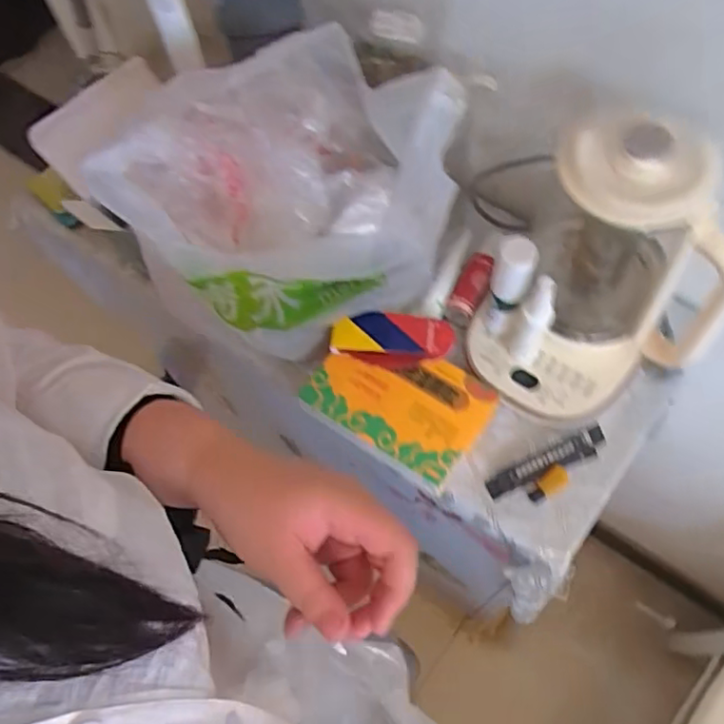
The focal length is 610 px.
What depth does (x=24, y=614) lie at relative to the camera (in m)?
0.199

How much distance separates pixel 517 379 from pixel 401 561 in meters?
0.365

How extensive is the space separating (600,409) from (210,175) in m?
0.433

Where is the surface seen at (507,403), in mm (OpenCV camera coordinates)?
(152, 45, 619)

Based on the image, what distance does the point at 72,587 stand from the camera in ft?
0.704

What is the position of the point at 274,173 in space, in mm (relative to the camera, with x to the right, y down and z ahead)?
(-79, -173, 588)

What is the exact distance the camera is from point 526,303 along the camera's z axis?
0.571 meters

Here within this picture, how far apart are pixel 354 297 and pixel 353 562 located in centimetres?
31.7

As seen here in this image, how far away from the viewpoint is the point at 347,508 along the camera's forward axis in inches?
12.44

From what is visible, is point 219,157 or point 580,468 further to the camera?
point 580,468

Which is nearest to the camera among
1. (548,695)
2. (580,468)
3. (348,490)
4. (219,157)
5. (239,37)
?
(348,490)

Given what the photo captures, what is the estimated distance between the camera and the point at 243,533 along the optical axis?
32.8cm

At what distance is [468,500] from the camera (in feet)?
1.962

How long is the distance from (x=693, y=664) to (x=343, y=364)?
1.169 meters

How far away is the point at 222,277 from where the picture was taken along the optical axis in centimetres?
50.8

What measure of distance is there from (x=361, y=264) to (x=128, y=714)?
1.353ft

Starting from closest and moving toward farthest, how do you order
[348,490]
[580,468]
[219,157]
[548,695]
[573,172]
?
[348,490], [573,172], [219,157], [580,468], [548,695]

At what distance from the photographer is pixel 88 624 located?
0.700ft

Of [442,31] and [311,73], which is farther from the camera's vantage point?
[442,31]

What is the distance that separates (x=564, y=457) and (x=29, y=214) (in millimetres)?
709

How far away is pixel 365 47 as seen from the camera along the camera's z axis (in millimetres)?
692

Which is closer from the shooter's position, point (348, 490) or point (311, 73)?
point (348, 490)

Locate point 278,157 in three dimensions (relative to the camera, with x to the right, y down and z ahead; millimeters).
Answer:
(-75, -186, 582)
